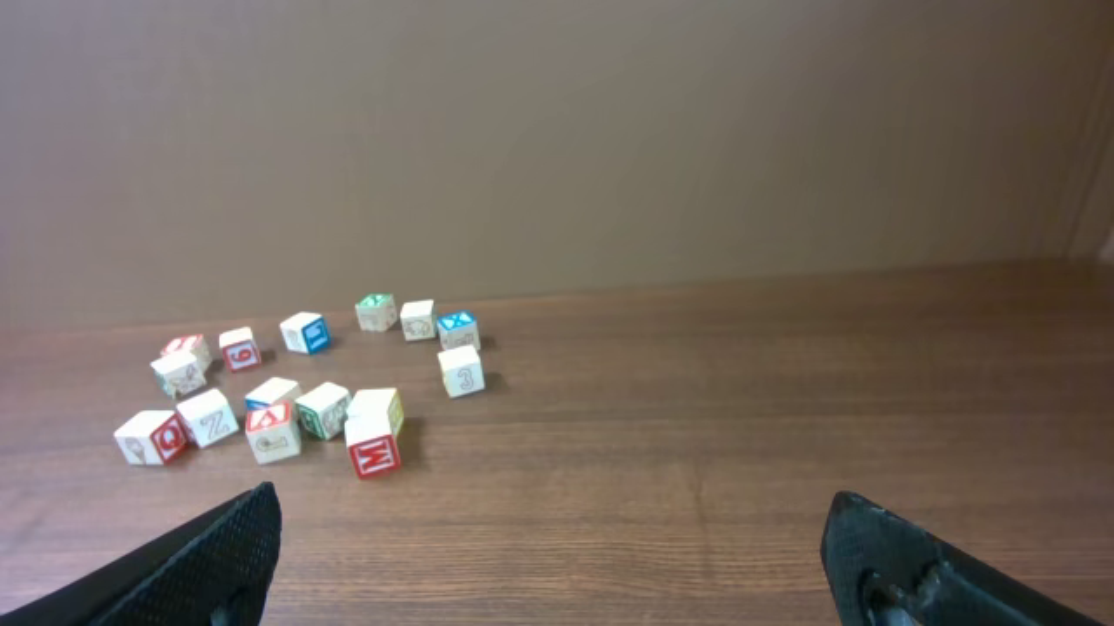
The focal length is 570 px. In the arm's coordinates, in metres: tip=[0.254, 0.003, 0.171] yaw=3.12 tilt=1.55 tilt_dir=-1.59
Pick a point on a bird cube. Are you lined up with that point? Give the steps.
Bird cube: at (272, 419)
Going straight down, the gripper lands: below the picture
Gap right in the picture: about -0.219 m
Gap up in the picture: about 0.261 m
Picture right, in the arm's axes = (cos(yaw), sin(yaw)) = (cos(3.12), sin(3.12)) = (-1.000, 0.022)
Picture up, in the arm's axes = (-sin(yaw), cos(yaw)) = (-0.022, -1.000)
Move = gap right * picture right + gap up * picture up = -0.219 * (-1.000, 0.022) + 0.261 * (-0.022, -1.000) = (0.213, -0.266) m
New position = tip + move = (0.254, 0.003) + (0.213, -0.266) = (0.467, -0.263) m
Distance to move = sqrt(0.213^2 + (-0.266)^2) = 0.341 m
Lined up (within 0.02 m)? 0.341 >= 0.02, so no
